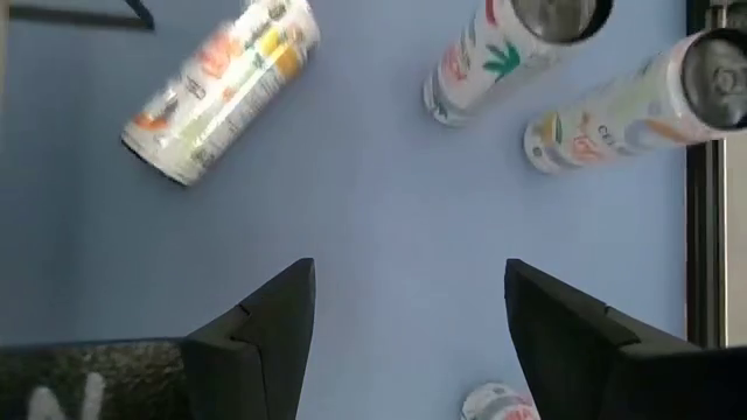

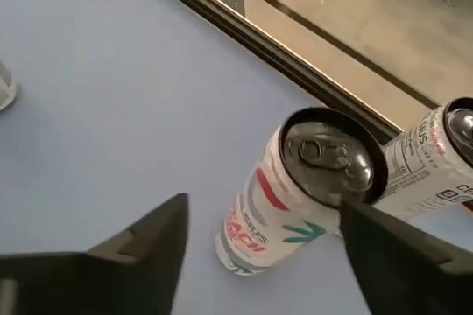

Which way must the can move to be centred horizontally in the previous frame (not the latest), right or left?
left
